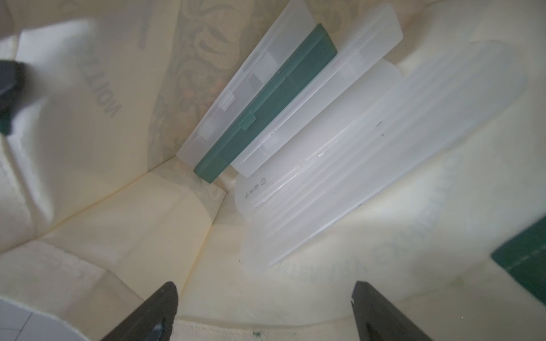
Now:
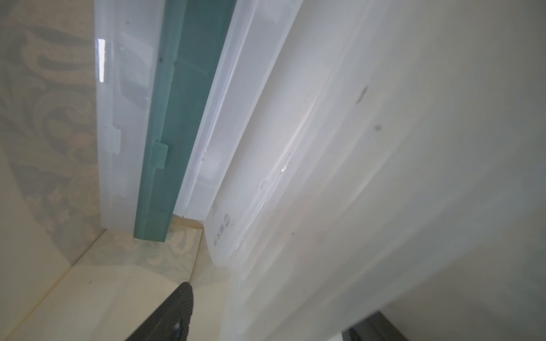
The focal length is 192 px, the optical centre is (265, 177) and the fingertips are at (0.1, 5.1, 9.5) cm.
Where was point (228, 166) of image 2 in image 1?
[280, 147]
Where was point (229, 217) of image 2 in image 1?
[265, 179]
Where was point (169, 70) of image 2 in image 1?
[280, 79]
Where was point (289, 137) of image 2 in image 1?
[329, 142]
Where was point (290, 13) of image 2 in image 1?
[353, 79]
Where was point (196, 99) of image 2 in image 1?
[285, 99]
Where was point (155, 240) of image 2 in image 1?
[205, 179]
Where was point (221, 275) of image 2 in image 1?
[240, 221]
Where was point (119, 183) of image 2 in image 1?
[209, 129]
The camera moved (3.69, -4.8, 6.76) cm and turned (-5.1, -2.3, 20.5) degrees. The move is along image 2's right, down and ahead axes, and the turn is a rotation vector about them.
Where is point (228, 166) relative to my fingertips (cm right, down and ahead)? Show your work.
In image 1: (280, 147)
Lens distortion: small
With the camera's turn undone = (280, 147) rotated by (5.1, 2.3, -20.5) degrees = (273, 125)
Shift in x = 273 - 228 = 45 px
Pixels from centre = 273 - 265 = 8 px
Depth = (focal length * move right - pixels from centre * move ahead) / shift = (192 * 3.69 - 8 * 6.76) / 45 = (708.48 - 54.08) / 45 = 654.4 / 45 = 14.5 cm
Right of the camera = (x - centre x) * depth / focal length = (228 - 265) * 14.5 / 192 = -2.8 cm
Down from the camera = (y - centre y) * depth / focal length = (166 - 177) * 14.5 / 192 = -0.8 cm
From the fingertips = (right, down, depth) - fingertips = (-2.8, -0.8, 14.5) - (0.1, 5.1, 9.5) = (-2.9, -5.9, 5.0) cm
Between the fingers? no
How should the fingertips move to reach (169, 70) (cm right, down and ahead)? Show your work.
In image 1: (280, 79)
Lens distortion: small
With the camera's turn undone = (280, 79) rotated by (5.1, 2.3, -20.5) degrees = (248, 56)
Shift in x = 248 - 169 = 79 px
Pixels from centre = 248 - 265 = -17 px
Depth = (focal length * move right - pixels from centre * move ahead) / shift = (192 * 3.69 - (-17) * 6.76) / 79 = (708.48 - (-114.92)) / 79 = 823.4 / 79 = 10.4 cm
Right of the camera ≈ -5.3 cm
Down from the camera ≈ -5.5 cm
From the fingertips = (right, down, depth) - fingertips = (-5.3, -5.5, 10.4) - (0.1, 5.1, 9.5) = (-5.4, -10.6, 0.9) cm
Between the fingers? no
